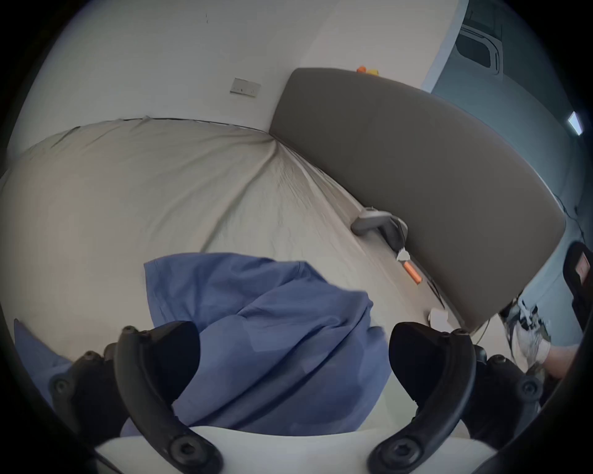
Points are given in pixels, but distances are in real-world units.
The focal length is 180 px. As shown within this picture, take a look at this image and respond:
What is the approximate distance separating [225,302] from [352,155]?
2.090ft

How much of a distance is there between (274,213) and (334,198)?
236 mm

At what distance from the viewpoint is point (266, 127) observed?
105.4cm

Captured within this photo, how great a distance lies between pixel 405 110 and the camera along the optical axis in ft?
1.284

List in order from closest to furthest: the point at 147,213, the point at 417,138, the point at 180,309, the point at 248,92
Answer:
1. the point at 180,309
2. the point at 147,213
3. the point at 417,138
4. the point at 248,92

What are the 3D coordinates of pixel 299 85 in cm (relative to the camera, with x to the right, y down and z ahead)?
(1.3, -85.6, 74.2)

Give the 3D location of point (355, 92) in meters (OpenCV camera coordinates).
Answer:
(0.229, -0.572, 0.512)

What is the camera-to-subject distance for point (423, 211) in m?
0.431

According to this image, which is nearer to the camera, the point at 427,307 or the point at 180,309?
the point at 180,309

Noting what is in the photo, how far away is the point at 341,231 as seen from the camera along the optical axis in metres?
0.390

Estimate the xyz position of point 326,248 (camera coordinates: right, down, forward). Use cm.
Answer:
(5.6, 2.0, 32.8)

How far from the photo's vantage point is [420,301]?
1.058 ft

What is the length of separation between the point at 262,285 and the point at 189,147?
503mm

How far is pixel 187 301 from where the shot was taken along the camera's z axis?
0.153 m

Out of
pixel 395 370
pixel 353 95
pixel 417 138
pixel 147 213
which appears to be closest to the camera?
pixel 395 370

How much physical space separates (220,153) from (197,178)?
18.2cm

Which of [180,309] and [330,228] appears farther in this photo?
[330,228]

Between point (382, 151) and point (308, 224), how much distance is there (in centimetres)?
39.5

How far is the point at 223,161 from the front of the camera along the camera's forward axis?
431mm

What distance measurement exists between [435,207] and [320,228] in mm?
357

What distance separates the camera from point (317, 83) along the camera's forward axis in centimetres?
64.1

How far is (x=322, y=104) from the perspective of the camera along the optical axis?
0.653 m
